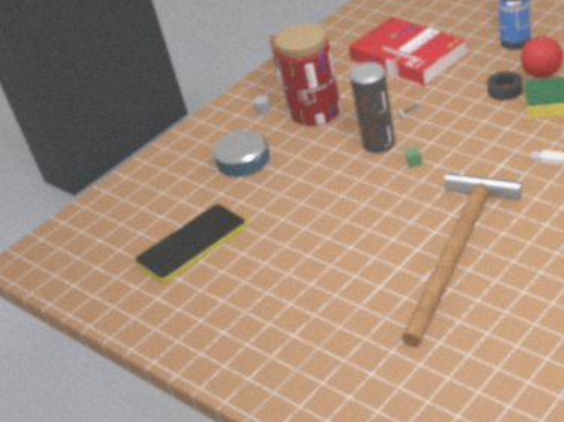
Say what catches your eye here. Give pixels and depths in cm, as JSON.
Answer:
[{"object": "jar", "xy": [307, 75], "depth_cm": 157.5}, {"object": "phone", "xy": [190, 243], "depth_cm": 145.4}, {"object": "sponge", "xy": [560, 96], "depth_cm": 152.2}]

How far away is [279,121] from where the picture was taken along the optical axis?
5.479 feet

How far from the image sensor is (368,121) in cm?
150.9

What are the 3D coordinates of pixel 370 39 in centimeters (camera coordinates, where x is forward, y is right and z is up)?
(176.7, 15.5, 29.9)

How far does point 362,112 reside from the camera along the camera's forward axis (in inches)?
59.20

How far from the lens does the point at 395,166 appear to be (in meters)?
1.514

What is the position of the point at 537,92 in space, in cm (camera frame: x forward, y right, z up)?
(154.2, 39.7, 18.7)

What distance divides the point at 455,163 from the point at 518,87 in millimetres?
197

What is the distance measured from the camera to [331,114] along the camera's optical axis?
64.13 inches

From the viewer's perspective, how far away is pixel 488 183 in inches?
55.10

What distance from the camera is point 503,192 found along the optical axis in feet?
4.558

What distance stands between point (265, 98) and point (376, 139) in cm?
24.8

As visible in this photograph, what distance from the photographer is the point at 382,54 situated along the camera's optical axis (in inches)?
67.72
